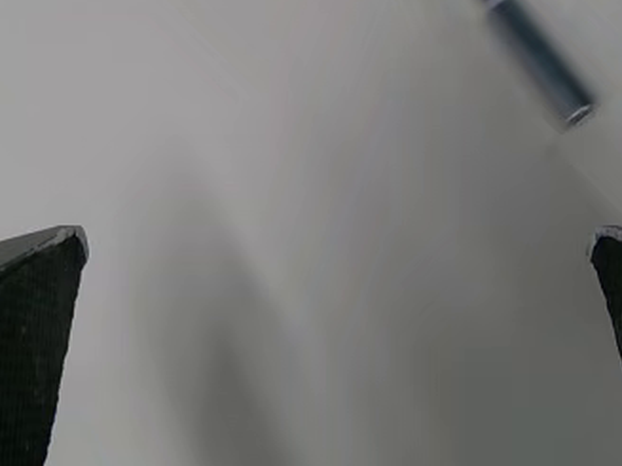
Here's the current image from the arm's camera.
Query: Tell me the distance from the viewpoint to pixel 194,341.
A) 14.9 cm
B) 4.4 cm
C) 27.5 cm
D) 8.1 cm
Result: A) 14.9 cm
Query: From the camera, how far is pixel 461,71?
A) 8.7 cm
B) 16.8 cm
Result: B) 16.8 cm
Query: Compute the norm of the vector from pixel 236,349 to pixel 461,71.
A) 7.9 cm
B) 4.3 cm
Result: A) 7.9 cm
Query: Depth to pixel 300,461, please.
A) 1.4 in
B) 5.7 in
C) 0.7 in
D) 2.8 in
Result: B) 5.7 in
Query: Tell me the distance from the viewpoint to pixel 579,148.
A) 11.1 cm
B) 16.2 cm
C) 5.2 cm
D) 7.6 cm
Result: B) 16.2 cm
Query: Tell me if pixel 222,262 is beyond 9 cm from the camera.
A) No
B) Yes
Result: B) Yes
